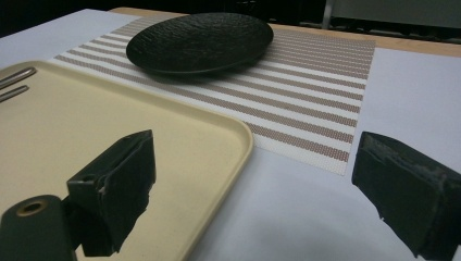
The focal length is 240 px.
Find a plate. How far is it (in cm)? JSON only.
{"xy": [200, 42], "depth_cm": 35.8}
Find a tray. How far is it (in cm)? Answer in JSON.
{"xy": [77, 111], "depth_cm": 25.9}
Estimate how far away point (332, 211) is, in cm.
15.9
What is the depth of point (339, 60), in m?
0.310
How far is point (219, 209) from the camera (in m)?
0.167
